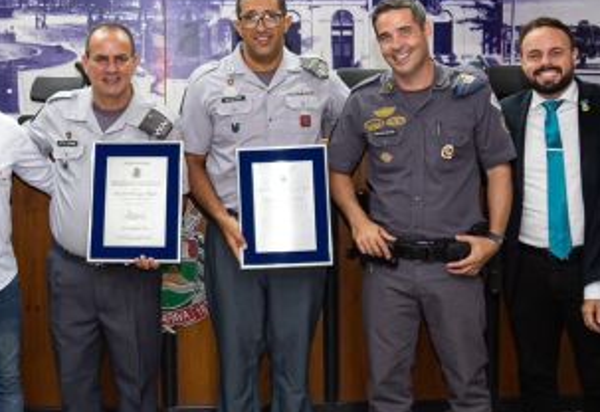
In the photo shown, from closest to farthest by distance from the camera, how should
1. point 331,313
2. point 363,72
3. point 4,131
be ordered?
1. point 4,131
2. point 331,313
3. point 363,72

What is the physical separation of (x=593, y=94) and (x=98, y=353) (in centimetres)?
180

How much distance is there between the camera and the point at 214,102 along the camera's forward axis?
2766mm

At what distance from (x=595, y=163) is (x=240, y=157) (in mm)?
1094

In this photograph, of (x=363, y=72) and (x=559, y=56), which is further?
(x=363, y=72)

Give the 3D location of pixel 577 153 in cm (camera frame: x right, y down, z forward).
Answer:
(87, -17, 290)

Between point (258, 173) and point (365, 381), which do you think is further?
point (365, 381)

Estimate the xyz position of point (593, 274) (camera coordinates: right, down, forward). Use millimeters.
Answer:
(878, 203, 2802)

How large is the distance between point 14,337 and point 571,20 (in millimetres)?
4581

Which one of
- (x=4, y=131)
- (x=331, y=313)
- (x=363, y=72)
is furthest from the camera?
(x=363, y=72)

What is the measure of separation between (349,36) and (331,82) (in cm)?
301

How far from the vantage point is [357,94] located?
2840mm

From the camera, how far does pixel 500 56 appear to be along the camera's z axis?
19.6 ft

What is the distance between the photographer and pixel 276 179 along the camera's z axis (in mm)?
2725

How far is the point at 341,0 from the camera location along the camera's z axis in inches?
227

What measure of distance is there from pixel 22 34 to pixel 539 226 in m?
3.81

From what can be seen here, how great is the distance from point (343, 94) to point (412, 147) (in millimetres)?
327

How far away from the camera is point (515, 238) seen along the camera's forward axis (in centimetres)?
298

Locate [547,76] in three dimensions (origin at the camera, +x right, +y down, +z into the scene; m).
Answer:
(0.77, -0.41, 2.85)

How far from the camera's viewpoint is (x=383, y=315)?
2856 mm

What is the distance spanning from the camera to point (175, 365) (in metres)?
3.29

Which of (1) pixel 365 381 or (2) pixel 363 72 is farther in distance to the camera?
(2) pixel 363 72

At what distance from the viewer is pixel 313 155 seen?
274 centimetres
